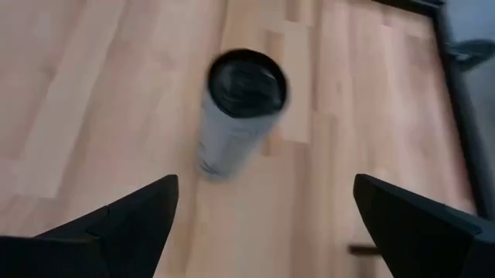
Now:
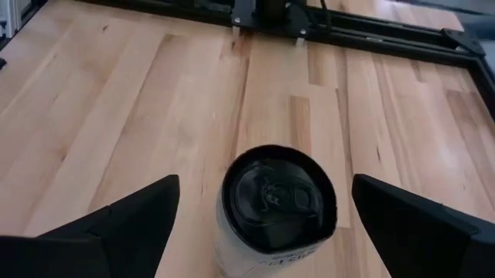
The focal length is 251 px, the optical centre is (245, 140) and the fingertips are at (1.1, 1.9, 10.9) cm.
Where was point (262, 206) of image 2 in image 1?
[236, 91]
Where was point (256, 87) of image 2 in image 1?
[235, 19]
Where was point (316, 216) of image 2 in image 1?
[274, 99]
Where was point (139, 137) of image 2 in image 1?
[125, 59]
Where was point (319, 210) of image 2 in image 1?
[276, 94]
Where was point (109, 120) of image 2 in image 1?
[93, 42]
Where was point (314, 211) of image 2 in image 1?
[272, 95]
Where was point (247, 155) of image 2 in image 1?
[226, 56]
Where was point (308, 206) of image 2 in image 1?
[269, 92]
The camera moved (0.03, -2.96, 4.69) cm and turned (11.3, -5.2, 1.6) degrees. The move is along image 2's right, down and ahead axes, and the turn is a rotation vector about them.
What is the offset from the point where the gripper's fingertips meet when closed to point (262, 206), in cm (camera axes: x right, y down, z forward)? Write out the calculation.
Same point in image 1: (236, 91)
Lens distortion: small
Corrected for the turn = (236, 91) rotated by (-11.3, 5.2, -1.6) degrees = (258, 141)
Parallax in y = 141 − 206 = -65 px
Pixels from centre = 141 − 140 = 1 px
Depth = (focal length × move down − pixels from centre × move ahead) ÷ parallax = (251 × (-2.96) − 1 × 4.69) ÷ (-65) = (-742.96 − 4.69) ÷ (-65) = -747.65 ÷ (-65) = 11.5 cm
Right of the camera = (x − centre x) × depth ÷ focal length = (262 − 245) × 11.5 ÷ 251 = 0.8 cm
Down from the camera = (y − centre y) × depth ÷ focal length = (206 − 140) × 11.5 ÷ 251 = 3.0 cm
Offset = (right, down, depth) − fingertips = (0.8, 3.0, 11.5) − (1.1, 1.9, 10.9) = (-0.3, 1.1, 0.6) cm
Between the fingers? maybe
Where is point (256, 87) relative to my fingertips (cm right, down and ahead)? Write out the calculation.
Same point in image 1: (235, 19)
Lens distortion: small
Corrected for the turn = (235, 19) rotated by (-11.3, 5.2, -1.6) degrees = (255, 75)
Parallax in y = 75 − 87 = -12 px
Pixels from centre = 75 − 140 = -65 px
Depth = (focal length × move down − pixels from centre × move ahead) ÷ parallax = (251 × (-2.96) − (-65) × 4.69) ÷ (-12) = (-742.96 − (-304.85)) ÷ (-12) = -438.11 ÷ (-12) = 36.5 cm
Right of the camera = (x − centre x) × depth ÷ focal length = (256 − 245) × 36.5 ÷ 251 = 1.6 cm
Down from the camera = (y − centre y) × depth ÷ focal length = (87 − 140) × 36.5 ÷ 251 = -7.7 cm
Offset = (right, down, depth) − fingertips = (1.6, -7.7, 36.5) − (1.1, 1.9, 10.9) = (0.5, -9.6, 25.6) cm
Between the fingers? no
